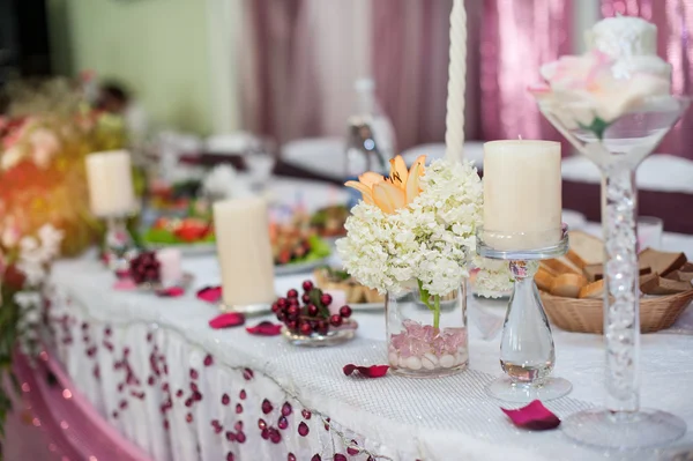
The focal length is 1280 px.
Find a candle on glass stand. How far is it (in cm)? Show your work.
Position in the image: (113, 203)
Opposite edges: (106, 151), (121, 273)
Apparent size = sqrt((121 - 106)^2 + (273 - 151)^2) = 123 px
Actual size: about 19.1 cm
Depth = focal length * actual size / apparent size = 1280 * 19.1 / 123 = 198.8 cm
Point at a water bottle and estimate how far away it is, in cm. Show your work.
Position in the image: (367, 136)
Opposite edges: (355, 203), (370, 79)
Apparent size = sqrt((370 - 355)^2 + (203 - 79)^2) = 125 px
Actual size: about 18.5 cm
Depth = focal length * actual size / apparent size = 1280 * 18.5 / 125 = 189.4 cm
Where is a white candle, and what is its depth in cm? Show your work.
Position in the image: (244, 251)
Opposite edges: (238, 199), (251, 304)
Apparent size = sqrt((251 - 238)^2 + (304 - 199)^2) = 106 px
Actual size: about 12.7 cm
Depth = focal length * actual size / apparent size = 1280 * 12.7 / 106 = 153.4 cm
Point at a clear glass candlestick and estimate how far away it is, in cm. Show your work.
Position in the image: (526, 321)
Opposite edges: (519, 233), (530, 400)
Apparent size = sqrt((530 - 519)^2 + (400 - 233)^2) = 167 px
Actual size: about 15.6 cm
Depth = focal length * actual size / apparent size = 1280 * 15.6 / 167 = 119.6 cm
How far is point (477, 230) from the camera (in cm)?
119.8
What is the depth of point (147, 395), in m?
1.71
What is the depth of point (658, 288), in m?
1.34
